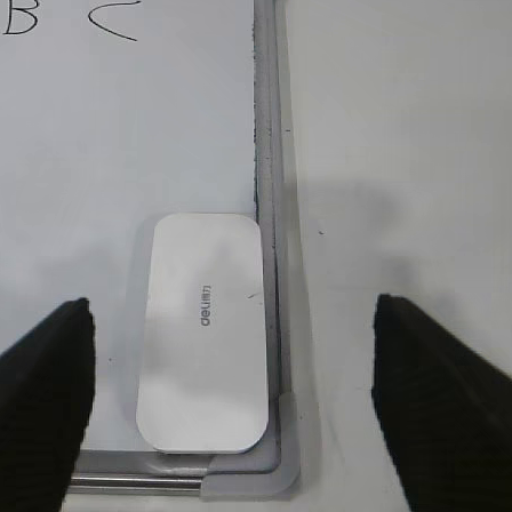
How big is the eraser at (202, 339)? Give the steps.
Real size ~ 12.8 cm
Edge pixels: (202, 214), (202, 452)
Size in the image = 452 - 214 = 238 px
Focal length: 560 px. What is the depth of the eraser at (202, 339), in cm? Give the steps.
Depth = focal length * real size / size in the image = 560 * 12.8 / 238 = 30.1 cm
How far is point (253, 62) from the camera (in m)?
0.45
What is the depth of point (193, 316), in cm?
28.0
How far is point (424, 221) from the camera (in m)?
0.37
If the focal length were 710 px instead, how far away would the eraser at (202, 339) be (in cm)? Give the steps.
Depth = focal length * real size / size in the image = 710 * 12.8 / 238 = 38.2 cm
